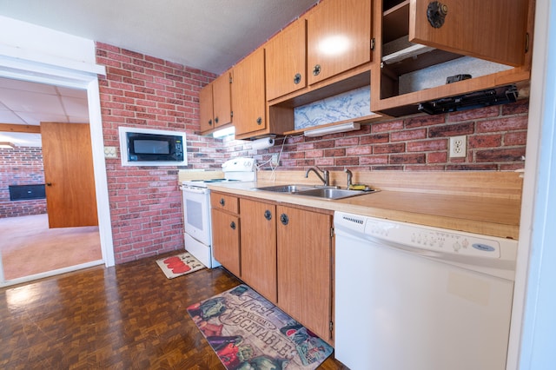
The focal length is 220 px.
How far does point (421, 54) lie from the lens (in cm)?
115

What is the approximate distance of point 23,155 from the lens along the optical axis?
5855 millimetres

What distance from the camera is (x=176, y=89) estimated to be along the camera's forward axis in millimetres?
2734

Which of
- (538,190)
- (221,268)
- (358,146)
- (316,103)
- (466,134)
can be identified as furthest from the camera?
(221,268)

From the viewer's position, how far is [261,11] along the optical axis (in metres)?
1.83

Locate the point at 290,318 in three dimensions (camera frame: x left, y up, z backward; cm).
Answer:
(-9, -93, -152)

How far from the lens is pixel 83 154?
3.92 m

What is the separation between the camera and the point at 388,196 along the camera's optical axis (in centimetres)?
118

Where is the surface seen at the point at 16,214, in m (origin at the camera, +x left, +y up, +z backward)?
(6.60, -0.76, -5.52)

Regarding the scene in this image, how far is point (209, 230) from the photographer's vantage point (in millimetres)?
2232

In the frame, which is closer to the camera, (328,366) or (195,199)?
(328,366)

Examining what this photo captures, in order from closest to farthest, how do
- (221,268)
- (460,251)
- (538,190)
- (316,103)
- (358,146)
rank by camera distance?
1. (538,190)
2. (460,251)
3. (358,146)
4. (316,103)
5. (221,268)

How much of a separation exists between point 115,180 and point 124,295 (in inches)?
49.0

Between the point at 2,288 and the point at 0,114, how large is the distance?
12.0ft

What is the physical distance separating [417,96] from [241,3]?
1.57 metres

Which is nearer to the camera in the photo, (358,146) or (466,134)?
(466,134)

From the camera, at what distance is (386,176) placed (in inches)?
56.4

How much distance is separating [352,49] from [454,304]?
1302 millimetres

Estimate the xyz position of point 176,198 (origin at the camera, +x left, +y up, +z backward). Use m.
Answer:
(1.30, -0.17, -2.81)

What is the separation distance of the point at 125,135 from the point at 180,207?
3.37 ft

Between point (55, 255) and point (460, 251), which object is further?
point (55, 255)

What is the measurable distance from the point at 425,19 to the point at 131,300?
2.43 metres

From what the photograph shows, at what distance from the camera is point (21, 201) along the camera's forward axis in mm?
5590
